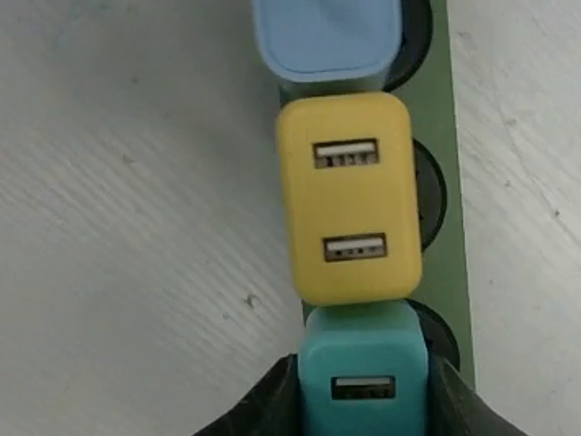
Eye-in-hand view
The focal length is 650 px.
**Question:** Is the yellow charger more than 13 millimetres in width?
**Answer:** yes

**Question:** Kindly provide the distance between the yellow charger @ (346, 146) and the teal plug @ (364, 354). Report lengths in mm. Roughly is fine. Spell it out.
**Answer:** thirty-nine millimetres

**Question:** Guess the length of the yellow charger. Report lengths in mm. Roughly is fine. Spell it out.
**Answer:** thirty-nine millimetres

